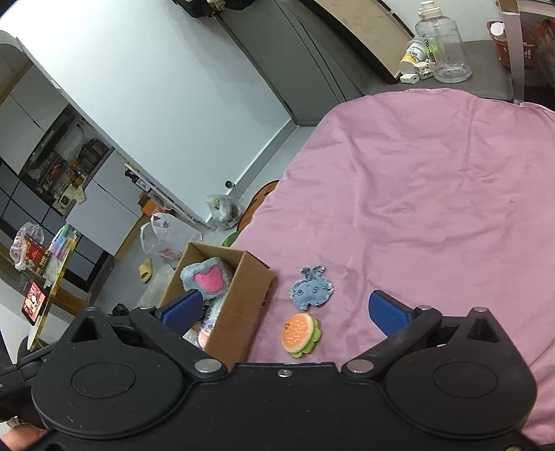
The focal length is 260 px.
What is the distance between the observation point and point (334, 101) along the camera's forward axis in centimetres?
130.6

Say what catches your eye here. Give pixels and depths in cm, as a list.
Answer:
- box (239, 305): 35.4 cm
- bunny (311, 288): 36.2 cm
- burger (300, 334): 31.8 cm

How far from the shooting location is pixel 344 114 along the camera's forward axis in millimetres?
572

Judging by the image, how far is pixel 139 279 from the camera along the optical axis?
174.4 cm

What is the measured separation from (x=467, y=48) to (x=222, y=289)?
0.981 m

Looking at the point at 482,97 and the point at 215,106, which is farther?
the point at 215,106

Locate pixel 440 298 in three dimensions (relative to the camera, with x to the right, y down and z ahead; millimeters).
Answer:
(181, 81, 255)

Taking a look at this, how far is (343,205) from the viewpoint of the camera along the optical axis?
1.416 ft

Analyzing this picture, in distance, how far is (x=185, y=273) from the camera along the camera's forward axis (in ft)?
1.341

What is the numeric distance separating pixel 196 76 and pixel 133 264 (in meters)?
1.627

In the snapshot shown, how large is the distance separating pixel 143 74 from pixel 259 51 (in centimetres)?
66.9

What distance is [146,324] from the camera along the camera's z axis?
7.2 cm

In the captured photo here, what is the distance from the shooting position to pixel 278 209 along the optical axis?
1.725 ft

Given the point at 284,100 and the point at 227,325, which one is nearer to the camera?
the point at 227,325

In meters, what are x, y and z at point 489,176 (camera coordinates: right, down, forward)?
(0.300, -0.078, 0.288)

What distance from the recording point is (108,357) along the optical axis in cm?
4.9

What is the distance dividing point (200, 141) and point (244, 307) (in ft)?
3.917

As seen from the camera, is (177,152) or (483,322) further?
(177,152)
